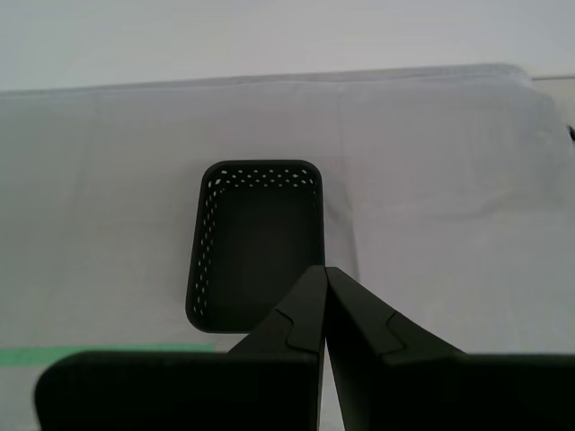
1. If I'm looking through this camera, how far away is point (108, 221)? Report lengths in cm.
43.7 cm
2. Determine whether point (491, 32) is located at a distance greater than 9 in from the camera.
Yes
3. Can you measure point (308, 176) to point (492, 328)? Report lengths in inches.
10.3 in
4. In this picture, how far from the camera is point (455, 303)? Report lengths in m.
0.382 m
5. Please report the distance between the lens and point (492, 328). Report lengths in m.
0.371 m
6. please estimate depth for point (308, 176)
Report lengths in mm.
413 mm
